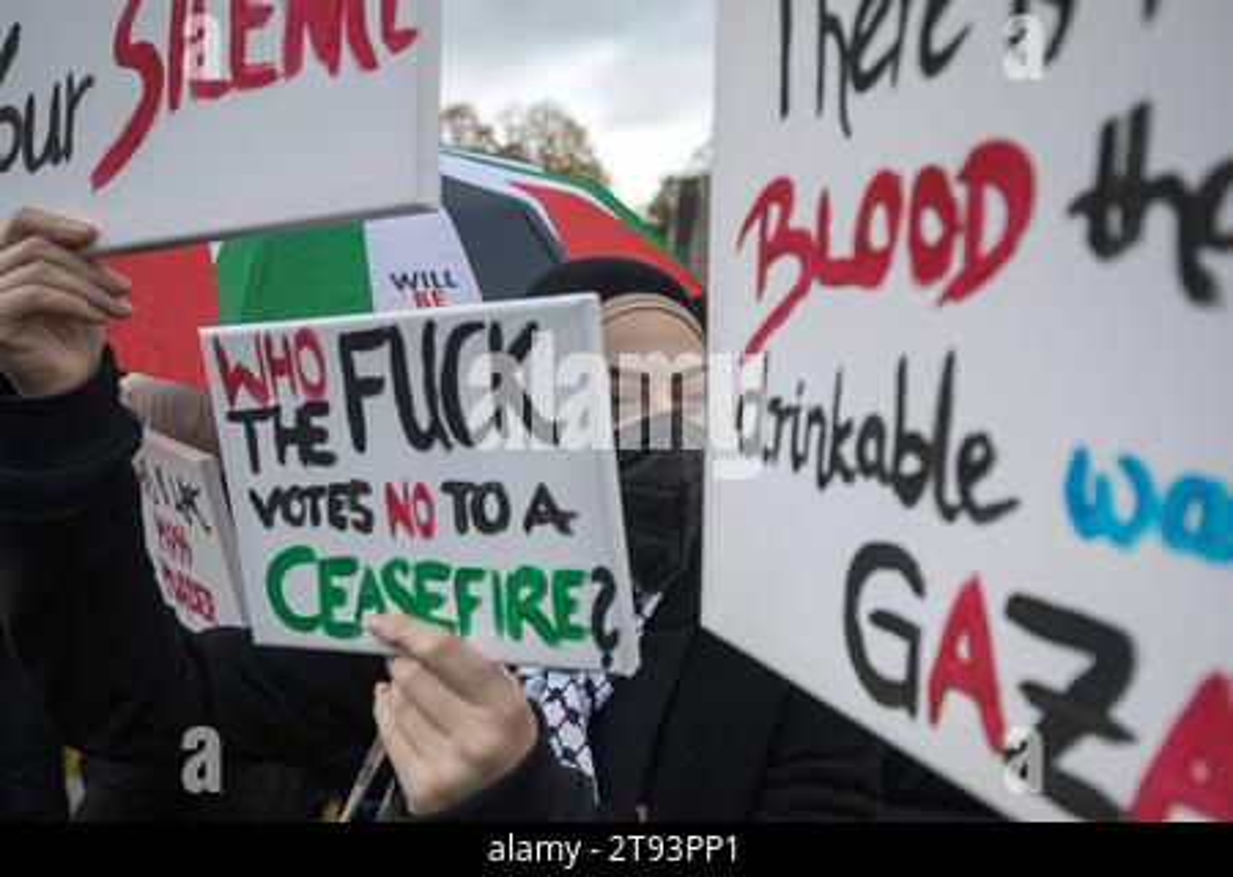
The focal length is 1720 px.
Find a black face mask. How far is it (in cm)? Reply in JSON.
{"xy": [661, 497], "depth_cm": 161.2}
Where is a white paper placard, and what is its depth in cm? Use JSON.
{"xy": [423, 483], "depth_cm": 137.5}
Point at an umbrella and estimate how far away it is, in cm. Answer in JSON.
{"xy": [382, 261], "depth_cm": 252.5}
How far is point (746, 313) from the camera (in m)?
1.277
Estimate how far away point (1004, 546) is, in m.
1.082
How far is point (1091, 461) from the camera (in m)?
1.037
